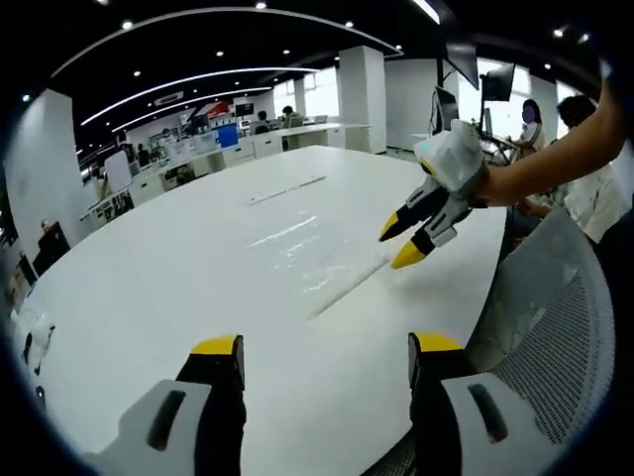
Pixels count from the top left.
**Question:** How much more remote from the camera is the surface at [289, 61] than the surface at [184, 254]? In inches, please.
**Answer:** 154.9 inches

**Question:** what is distance between the white desk at [149, 288] and the surface at [426, 313]
In inches, please.
**Answer:** 18.7 inches

**Question:** Checking: how far is the white desk at [149, 288] from my camera right now? In inches, please.
**Answer:** 11.6 inches

